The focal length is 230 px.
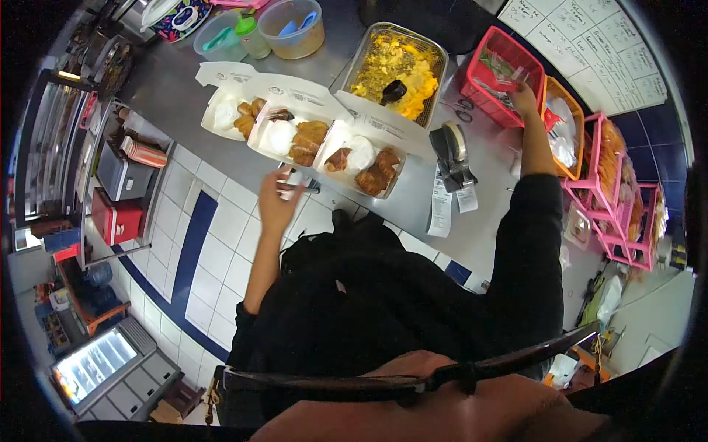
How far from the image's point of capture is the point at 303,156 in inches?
19.96

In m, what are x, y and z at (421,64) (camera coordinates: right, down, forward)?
(0.167, -0.393, 0.458)

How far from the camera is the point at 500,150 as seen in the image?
23.63 inches

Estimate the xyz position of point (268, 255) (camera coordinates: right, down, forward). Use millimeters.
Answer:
(-156, 65, 385)

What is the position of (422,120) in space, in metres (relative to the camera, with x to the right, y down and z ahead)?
(0.158, -0.234, 0.486)

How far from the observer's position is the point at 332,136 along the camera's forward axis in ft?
1.697

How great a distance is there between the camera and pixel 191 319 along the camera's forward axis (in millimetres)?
1500

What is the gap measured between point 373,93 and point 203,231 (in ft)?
5.052

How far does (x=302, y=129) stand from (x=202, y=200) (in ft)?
4.402

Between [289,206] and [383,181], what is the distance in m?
0.218

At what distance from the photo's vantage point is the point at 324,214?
137.5cm

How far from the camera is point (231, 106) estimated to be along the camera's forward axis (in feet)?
1.551

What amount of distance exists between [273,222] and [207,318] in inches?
68.84

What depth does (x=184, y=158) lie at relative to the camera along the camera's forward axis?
1.335 metres

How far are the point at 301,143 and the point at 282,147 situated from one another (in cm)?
5.2

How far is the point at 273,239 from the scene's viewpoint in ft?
1.282

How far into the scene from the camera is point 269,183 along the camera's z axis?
0.394 meters

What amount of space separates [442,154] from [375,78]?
248mm
